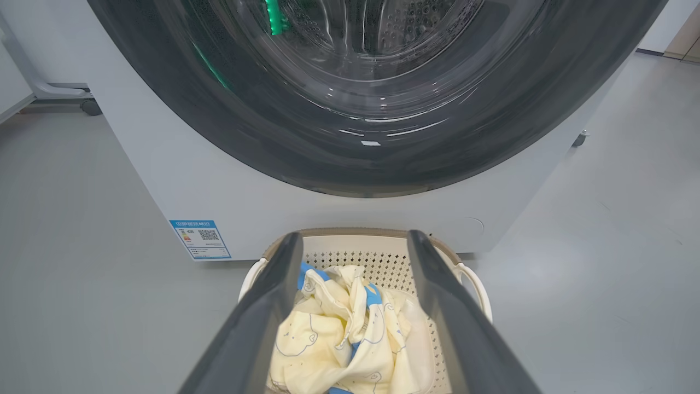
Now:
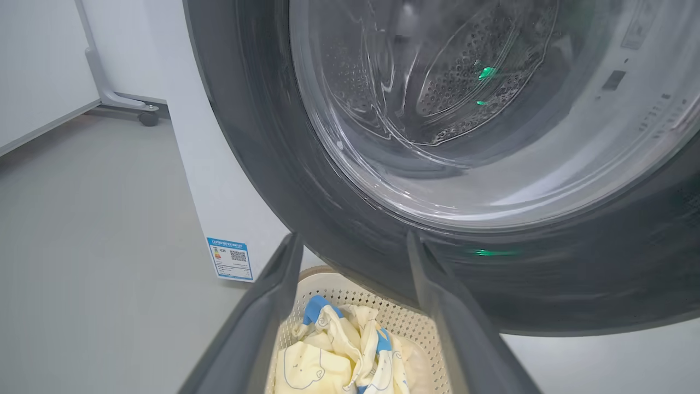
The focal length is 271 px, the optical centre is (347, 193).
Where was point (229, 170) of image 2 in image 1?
[172, 140]
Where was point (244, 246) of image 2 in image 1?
[211, 223]
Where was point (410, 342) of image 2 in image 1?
[402, 293]
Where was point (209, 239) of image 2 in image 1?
[172, 222]
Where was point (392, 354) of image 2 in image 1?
[383, 307]
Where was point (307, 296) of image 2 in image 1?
hidden
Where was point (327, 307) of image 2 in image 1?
[310, 272]
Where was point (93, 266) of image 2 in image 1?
[57, 272]
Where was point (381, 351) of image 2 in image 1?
[371, 305]
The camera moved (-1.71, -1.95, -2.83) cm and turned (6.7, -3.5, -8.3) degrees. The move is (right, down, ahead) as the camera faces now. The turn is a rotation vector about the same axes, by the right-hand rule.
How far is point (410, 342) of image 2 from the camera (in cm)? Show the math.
In image 1: (402, 293)
Lens distortion: small
Without the rotation = (402, 293) rotated by (-6.7, 3.5, 8.3) degrees = (404, 341)
Shift in x = 404 - 410 = -6 px, too small to triangulate
Estimated depth ~ 43.9 cm
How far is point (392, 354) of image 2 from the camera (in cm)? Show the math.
In image 1: (383, 307)
Lens distortion: small
Without the rotation = (383, 307) rotated by (-6.7, 3.5, 8.3) degrees = (382, 353)
Shift in x = 382 - 392 = -10 px
Pixels from centre = 382 - 347 = 35 px
Depth = (focal length * move right - pixels from centre * move ahead) / shift = (271 * (-1.71) - 35 * (-2.83)) / (-10) = (-463.41 - (-99.05)) / (-10) = -364.36 / (-10) = 36.4 cm
